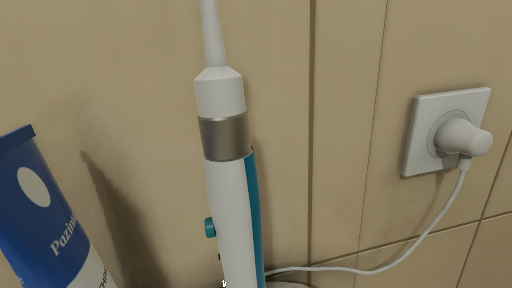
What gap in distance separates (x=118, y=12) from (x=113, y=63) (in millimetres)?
31

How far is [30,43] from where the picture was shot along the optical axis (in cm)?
13.6

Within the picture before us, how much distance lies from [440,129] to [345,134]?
95 mm

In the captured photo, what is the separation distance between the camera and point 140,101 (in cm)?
16.1

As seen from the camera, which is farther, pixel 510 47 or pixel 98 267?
pixel 510 47

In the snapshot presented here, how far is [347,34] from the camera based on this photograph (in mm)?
177

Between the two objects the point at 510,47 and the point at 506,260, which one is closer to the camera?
the point at 510,47

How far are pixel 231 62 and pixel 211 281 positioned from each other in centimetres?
21.7

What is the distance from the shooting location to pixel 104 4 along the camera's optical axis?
0.138 meters

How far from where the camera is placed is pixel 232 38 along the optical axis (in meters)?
0.160

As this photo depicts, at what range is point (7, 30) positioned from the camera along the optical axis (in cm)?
13.2

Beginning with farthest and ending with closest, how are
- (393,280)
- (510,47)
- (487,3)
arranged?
(393,280), (510,47), (487,3)

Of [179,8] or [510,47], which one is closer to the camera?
[179,8]

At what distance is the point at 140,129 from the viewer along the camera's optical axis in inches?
6.58

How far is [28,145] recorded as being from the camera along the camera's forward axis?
12.2 centimetres

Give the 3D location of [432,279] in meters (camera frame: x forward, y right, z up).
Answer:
(0.327, 0.258, -0.198)

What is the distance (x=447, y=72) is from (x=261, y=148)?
189 mm

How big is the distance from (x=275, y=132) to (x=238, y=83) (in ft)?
0.306

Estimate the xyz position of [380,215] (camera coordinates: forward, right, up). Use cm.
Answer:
(25.7, 14.3, -8.2)

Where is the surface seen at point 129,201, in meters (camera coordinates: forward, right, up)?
(0.184, -0.104, -0.047)

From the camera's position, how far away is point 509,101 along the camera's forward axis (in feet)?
0.787

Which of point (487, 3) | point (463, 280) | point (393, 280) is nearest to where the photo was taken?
point (487, 3)

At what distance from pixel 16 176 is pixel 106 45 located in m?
0.090
